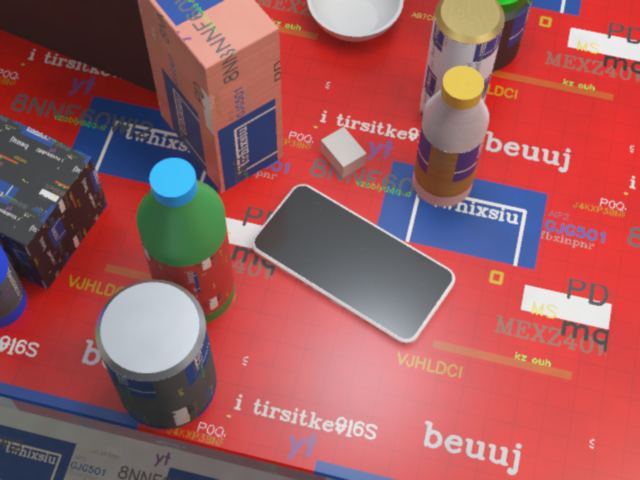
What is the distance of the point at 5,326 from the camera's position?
84.7 centimetres

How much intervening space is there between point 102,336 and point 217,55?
0.685 feet

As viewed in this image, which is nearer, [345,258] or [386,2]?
[345,258]

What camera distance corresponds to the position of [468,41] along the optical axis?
0.818m

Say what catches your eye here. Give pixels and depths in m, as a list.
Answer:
- bottle [451, 138]: 0.815 m
- phone [354, 263]: 0.867 m

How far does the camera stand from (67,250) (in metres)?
0.864

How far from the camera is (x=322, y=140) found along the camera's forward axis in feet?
2.986

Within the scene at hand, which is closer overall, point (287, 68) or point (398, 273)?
point (398, 273)

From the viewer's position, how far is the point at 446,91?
0.787 meters

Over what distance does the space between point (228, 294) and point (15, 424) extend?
0.734 metres

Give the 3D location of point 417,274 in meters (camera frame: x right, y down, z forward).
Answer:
(0.077, 0.027, 0.863)

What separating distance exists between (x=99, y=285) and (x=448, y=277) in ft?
0.908

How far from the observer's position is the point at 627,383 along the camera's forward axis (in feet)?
2.727

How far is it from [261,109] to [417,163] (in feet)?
0.443

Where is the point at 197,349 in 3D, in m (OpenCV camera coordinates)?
(-0.082, 0.073, 0.725)

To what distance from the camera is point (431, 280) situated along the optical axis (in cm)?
86.1

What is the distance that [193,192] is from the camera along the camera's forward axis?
717 millimetres

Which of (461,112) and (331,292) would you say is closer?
(461,112)
